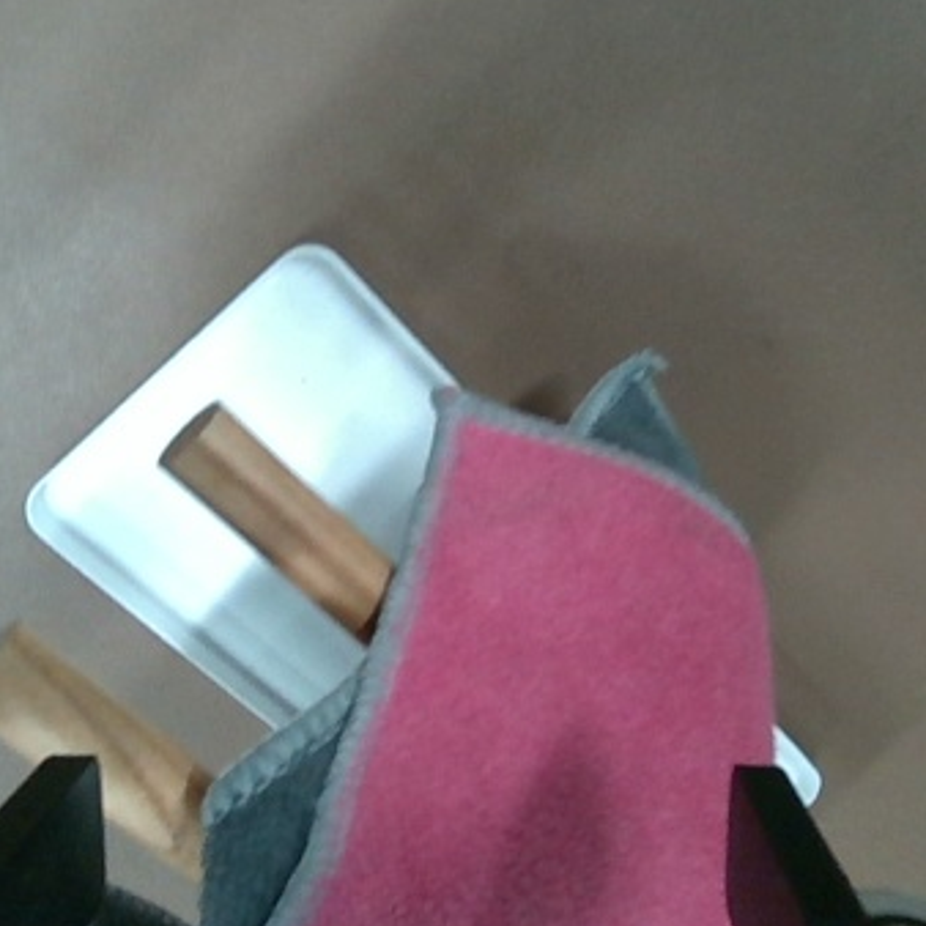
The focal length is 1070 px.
left or right from the fingertips to the crimson-magenta cloth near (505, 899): right
EE-frame delta to the white tray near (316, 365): left by 3 cm, up by 7 cm, forward by 11 cm
the crimson-magenta cloth z-depth: 17 cm
